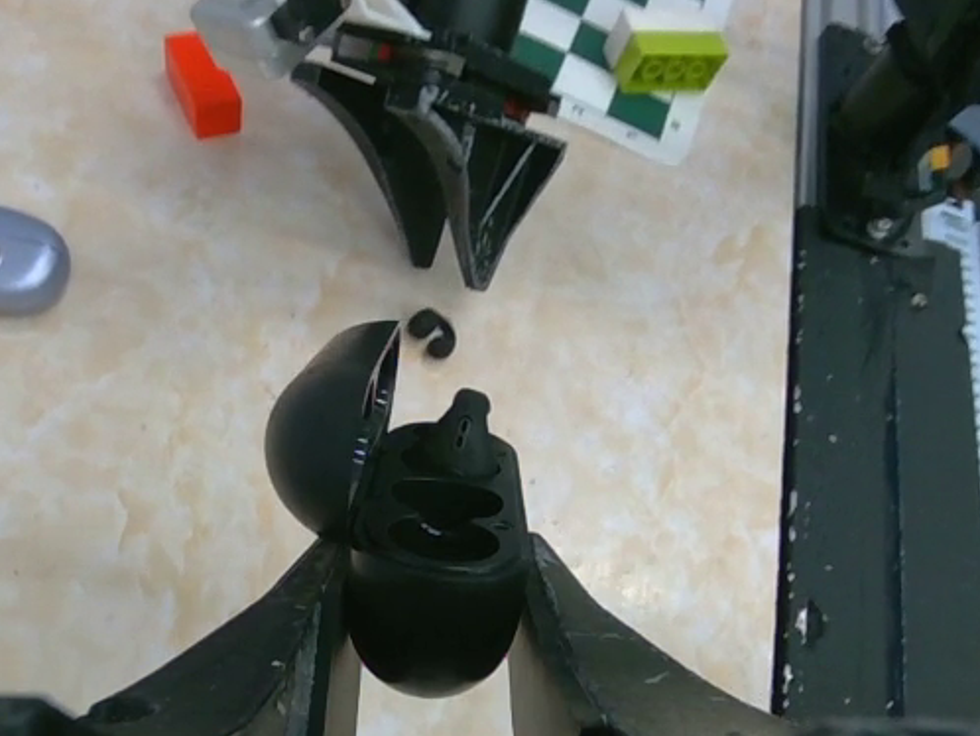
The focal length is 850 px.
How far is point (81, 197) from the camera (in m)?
0.422
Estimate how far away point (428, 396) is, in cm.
42.2
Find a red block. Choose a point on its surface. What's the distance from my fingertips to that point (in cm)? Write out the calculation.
Where the fingertips would meet: at (430, 555), depth ≈ 14.9 cm
Red block: at (205, 91), depth ≈ 43.4 cm
Forward = object depth - fingertip depth = 43.4 - 14.9 = 28.5 cm
Right of the fingertips ≈ -11.6 cm
Down from the fingertips ≈ -20.0 cm
Distance = sqrt(forward^2 + right^2 + down^2) = sqrt(28.5^2 + (-11.6)^2 + (-20.0)^2) = 36.7 cm
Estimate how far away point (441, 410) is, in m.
0.421
